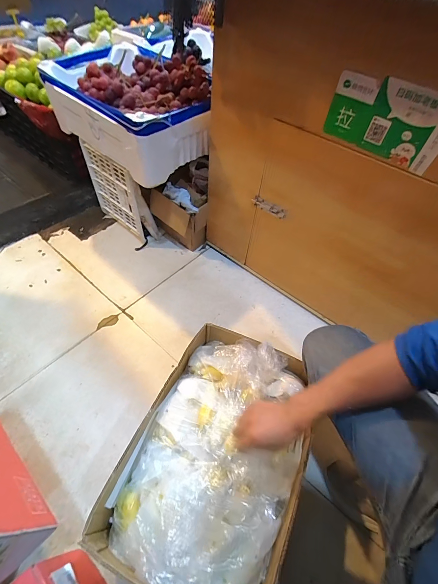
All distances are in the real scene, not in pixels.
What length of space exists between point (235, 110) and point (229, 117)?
0.023 meters

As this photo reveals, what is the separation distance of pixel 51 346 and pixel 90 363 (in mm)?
151

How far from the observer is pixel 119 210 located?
1.076 m

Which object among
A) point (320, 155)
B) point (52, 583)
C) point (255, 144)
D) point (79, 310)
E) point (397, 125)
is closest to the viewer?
point (52, 583)

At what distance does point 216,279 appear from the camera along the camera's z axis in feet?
3.394

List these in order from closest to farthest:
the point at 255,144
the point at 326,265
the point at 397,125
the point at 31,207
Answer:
the point at 397,125 → the point at 255,144 → the point at 326,265 → the point at 31,207

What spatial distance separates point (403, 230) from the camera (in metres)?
0.638

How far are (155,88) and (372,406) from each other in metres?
0.900

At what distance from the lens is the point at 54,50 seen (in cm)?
113.1

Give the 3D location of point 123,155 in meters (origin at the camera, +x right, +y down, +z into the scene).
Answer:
(-0.260, -0.366, 0.786)

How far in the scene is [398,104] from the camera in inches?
20.30

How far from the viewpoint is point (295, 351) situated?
880 millimetres

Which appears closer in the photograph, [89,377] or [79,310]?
[89,377]

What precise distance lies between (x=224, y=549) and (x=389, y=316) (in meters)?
0.660

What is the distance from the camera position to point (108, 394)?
751 millimetres

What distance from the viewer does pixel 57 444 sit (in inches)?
26.02

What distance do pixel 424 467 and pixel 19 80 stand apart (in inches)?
63.83

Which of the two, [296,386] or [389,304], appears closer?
[296,386]

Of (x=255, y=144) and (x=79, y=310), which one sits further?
(x=79, y=310)

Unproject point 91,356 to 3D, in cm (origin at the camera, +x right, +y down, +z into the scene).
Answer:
(-37.6, 19.5, 80.7)

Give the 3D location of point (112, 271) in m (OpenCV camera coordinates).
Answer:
(-0.387, -0.067, 1.009)

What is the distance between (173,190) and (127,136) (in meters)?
0.244

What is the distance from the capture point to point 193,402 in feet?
1.861
